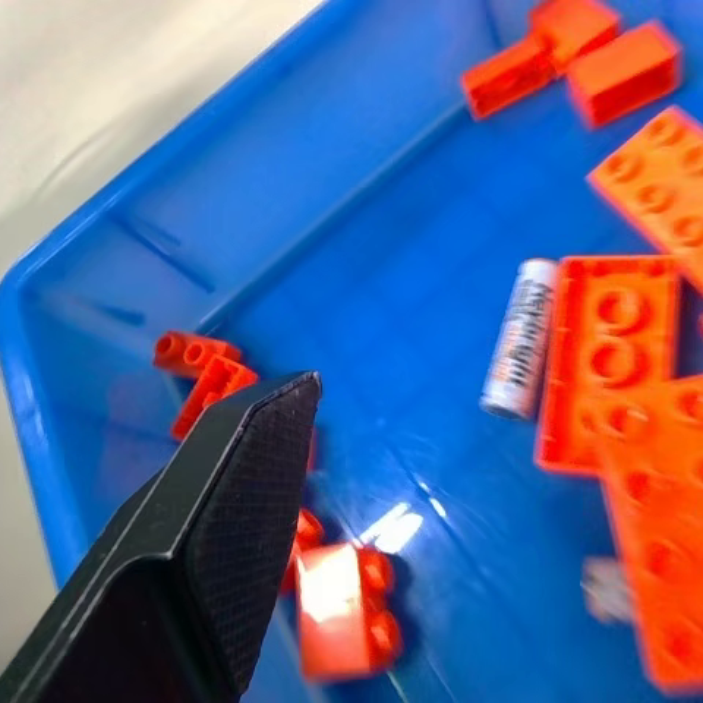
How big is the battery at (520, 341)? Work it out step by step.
Actual size ~ 4.9 cm
Edge pixels: (505, 417), (537, 259)
Apparent size = sqrt((537 - 505)**2 + (417 - 259)**2) = 161 px
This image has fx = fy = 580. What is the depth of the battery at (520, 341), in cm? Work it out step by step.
Distance = focal length * actual size / apparent size = 580 * 4.9 / 161 = 17.7 cm
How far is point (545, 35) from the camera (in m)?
0.209
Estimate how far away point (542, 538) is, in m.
0.152
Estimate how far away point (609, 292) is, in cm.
16.2
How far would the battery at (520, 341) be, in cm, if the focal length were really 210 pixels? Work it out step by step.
Distance = focal length * actual size / apparent size = 210 * 4.9 / 161 = 6.4 cm
